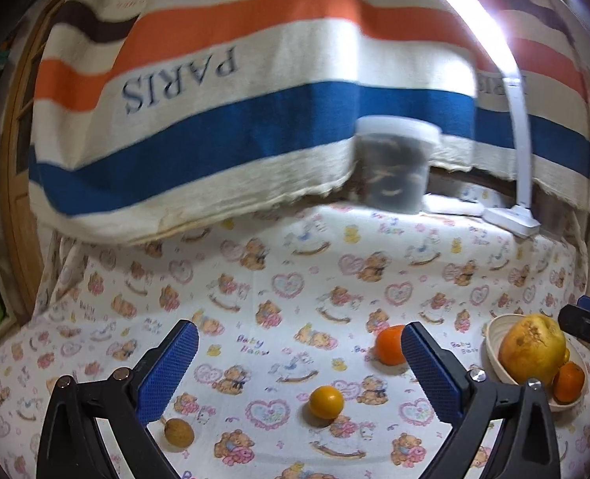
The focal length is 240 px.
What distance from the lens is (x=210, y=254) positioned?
26.5 cm

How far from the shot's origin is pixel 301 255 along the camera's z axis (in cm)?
25.7

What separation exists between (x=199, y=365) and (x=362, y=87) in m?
0.379

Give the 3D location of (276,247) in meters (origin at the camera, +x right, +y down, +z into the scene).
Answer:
(-0.020, 0.008, 0.256)

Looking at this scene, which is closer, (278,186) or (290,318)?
(278,186)

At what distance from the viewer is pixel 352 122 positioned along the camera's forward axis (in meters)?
0.232

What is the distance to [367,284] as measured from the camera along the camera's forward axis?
0.264 metres

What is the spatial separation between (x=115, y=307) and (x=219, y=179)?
0.245 metres

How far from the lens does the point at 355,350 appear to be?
0.794 feet

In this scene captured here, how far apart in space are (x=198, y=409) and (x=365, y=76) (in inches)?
16.22

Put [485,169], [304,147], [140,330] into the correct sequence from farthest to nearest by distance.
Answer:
[485,169] → [140,330] → [304,147]

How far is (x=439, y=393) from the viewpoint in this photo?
62mm

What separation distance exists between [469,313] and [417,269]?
0.126 metres

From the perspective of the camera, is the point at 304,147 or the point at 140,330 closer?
the point at 304,147

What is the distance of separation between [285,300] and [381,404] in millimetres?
156

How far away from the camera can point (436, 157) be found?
27.3 centimetres

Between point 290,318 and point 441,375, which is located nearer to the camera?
point 441,375

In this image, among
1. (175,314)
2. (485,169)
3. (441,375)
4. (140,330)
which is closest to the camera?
(441,375)

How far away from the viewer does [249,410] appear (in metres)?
0.162

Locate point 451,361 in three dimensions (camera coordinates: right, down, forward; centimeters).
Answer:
(5.8, 4.4, 6.7)

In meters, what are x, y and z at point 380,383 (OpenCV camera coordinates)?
(0.083, 0.139, 0.193)

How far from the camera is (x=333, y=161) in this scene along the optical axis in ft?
0.752

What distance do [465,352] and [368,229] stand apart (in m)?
0.201
